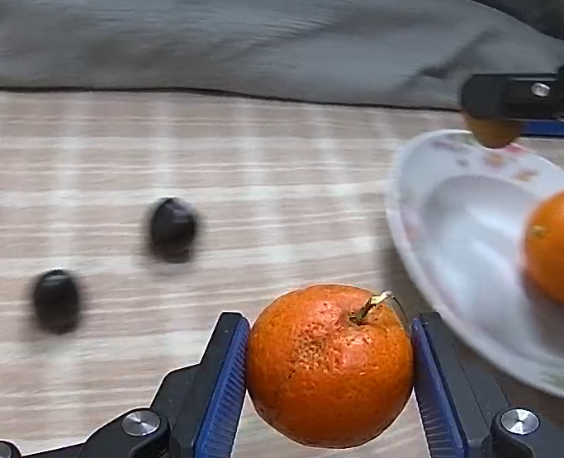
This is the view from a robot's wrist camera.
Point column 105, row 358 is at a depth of 18.0 centimeters.
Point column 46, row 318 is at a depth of 17.2 centimeters.
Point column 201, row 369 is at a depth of 9.7 centimeters.
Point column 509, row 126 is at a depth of 19.3 centimeters.
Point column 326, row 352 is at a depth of 10.2 centimeters.
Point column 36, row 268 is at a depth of 19.5 centimeters.
